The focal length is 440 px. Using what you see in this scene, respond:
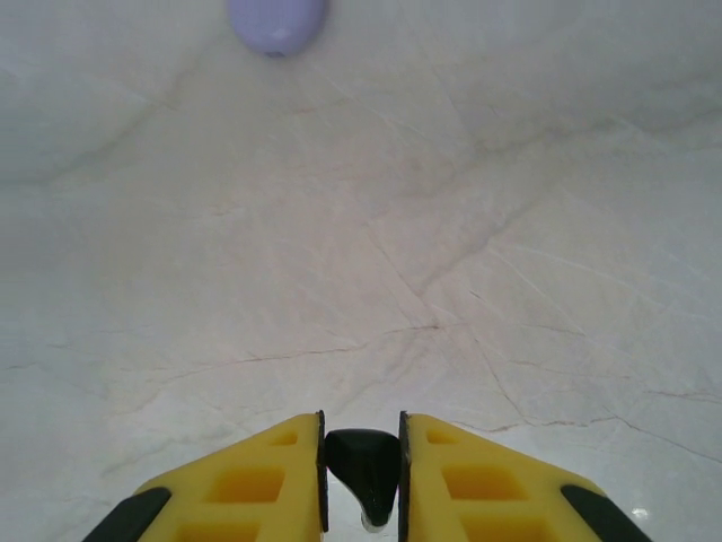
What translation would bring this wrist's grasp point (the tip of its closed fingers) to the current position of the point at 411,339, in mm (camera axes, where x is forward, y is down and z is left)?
(116, -4, -25)

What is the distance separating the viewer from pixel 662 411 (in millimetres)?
178

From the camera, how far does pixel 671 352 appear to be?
17.6 cm

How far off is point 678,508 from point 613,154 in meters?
0.146

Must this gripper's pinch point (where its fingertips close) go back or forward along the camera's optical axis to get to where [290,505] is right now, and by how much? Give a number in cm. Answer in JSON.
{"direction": "back", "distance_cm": 3.5}

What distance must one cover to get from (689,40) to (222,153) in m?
0.211

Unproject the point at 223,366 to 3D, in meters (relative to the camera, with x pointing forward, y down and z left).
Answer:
(0.243, 0.051, 0.072)

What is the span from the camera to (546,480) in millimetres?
63

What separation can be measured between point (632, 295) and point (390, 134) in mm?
124

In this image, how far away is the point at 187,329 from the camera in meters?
0.249

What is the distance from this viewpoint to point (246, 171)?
232mm

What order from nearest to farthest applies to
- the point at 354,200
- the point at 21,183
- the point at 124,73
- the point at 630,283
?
1. the point at 630,283
2. the point at 354,200
3. the point at 124,73
4. the point at 21,183

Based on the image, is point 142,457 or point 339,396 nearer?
point 339,396

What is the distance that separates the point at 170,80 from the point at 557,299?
0.751 ft

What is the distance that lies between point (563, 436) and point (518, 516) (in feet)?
0.514

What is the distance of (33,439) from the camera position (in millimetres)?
293

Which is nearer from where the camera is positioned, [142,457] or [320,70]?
[320,70]

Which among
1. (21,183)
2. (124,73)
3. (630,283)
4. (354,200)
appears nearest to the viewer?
(630,283)

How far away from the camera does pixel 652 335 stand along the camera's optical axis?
0.178 metres

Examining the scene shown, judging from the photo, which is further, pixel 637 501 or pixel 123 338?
pixel 123 338

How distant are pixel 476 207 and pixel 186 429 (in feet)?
0.655

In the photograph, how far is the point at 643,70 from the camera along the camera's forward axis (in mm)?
174

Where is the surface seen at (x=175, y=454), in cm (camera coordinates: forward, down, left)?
(25.6, 10.6, 10.5)

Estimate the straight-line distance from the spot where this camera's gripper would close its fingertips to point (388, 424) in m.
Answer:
0.129

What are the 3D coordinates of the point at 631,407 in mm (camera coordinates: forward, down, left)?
(181, 56, -114)

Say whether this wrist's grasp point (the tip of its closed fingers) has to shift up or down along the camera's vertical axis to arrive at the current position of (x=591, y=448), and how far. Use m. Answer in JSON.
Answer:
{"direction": "down", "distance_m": 0.040}

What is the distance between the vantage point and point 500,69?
0.624 ft
